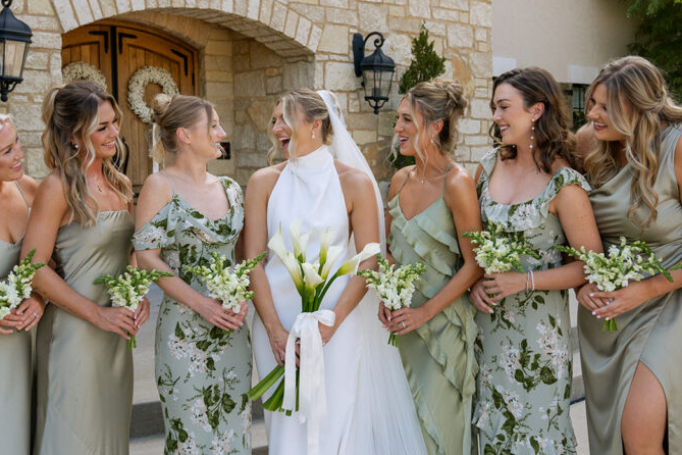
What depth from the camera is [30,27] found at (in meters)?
6.01

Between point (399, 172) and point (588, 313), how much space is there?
1020 millimetres

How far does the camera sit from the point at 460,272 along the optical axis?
315 centimetres

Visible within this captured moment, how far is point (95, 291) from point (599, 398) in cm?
191

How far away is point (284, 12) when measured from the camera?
293 inches

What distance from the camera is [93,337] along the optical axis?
118 inches

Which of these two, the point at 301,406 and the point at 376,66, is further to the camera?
the point at 376,66

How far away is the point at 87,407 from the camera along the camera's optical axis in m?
2.96

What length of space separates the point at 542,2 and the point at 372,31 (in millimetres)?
4980

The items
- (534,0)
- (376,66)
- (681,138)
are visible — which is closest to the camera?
(681,138)

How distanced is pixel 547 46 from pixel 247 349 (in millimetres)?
10199

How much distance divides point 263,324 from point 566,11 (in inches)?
417

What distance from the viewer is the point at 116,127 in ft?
10.1

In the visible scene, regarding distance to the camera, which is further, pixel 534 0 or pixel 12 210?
pixel 534 0

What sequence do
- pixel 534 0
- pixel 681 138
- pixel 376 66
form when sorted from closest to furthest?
1. pixel 681 138
2. pixel 376 66
3. pixel 534 0

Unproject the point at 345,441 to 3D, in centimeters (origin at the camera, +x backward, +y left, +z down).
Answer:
(-322, -2, 85)

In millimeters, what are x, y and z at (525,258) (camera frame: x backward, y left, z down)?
(-3045, -706, 119)

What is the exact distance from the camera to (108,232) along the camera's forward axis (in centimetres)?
299

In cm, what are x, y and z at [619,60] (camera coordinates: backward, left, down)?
(-296, -105, -63)

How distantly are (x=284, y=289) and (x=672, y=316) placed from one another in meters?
1.48

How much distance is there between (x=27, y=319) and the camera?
111 inches

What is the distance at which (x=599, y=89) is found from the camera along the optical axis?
290 cm
